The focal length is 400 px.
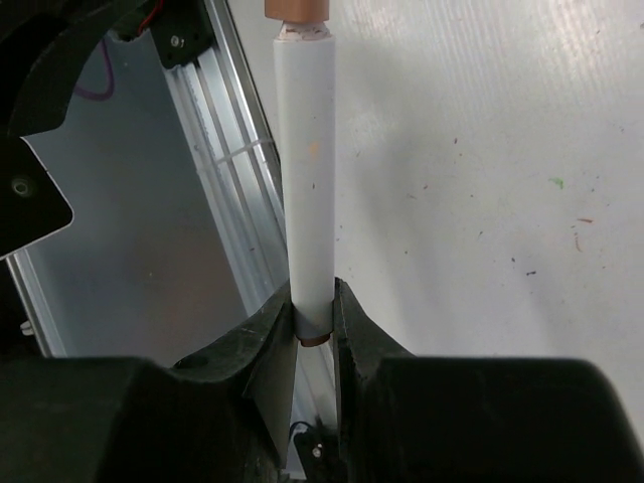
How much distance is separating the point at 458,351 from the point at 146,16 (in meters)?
0.445

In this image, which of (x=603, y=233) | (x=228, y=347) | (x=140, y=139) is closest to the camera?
(x=228, y=347)

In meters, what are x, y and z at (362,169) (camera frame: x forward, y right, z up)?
(0.342, 0.029, 0.060)

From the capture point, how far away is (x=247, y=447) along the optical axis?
0.064 m

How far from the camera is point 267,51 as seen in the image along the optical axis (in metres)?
0.361

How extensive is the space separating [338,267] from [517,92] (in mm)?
204

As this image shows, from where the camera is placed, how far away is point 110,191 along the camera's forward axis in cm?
50.4

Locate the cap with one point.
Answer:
[297, 7]

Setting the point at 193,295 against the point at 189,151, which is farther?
the point at 193,295

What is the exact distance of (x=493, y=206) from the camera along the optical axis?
30.0 cm

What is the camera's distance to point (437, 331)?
0.341 m

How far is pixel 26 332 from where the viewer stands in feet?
2.675

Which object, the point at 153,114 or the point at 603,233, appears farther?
the point at 153,114

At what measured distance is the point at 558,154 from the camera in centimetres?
27.3

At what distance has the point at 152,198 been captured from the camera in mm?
469

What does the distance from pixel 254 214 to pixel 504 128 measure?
243 mm

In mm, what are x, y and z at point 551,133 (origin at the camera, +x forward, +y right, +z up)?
(272, 154, 74)

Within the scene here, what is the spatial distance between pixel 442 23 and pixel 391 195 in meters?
0.134
